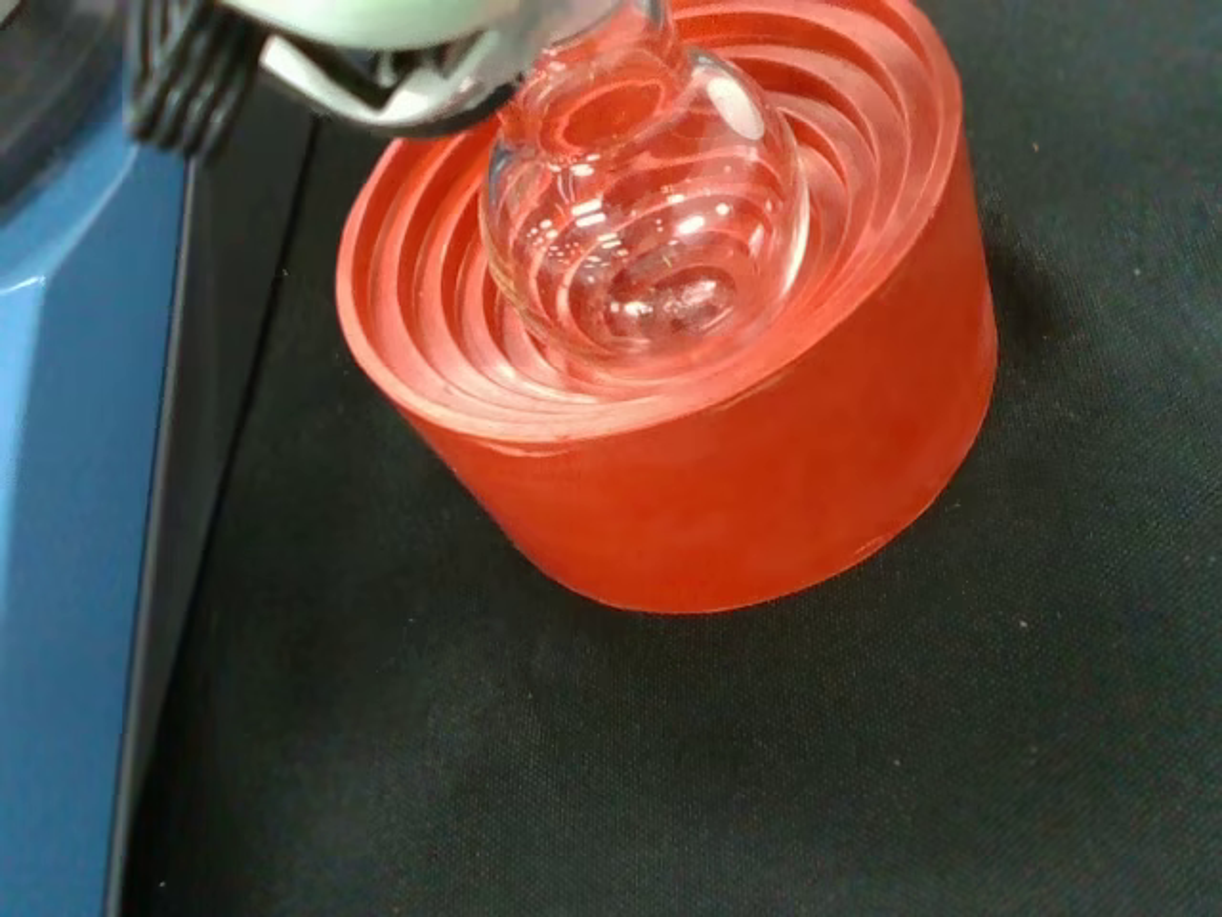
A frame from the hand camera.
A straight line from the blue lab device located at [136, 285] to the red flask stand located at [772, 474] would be 11.7 centimetres long.
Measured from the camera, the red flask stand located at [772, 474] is 15.4 centimetres away.
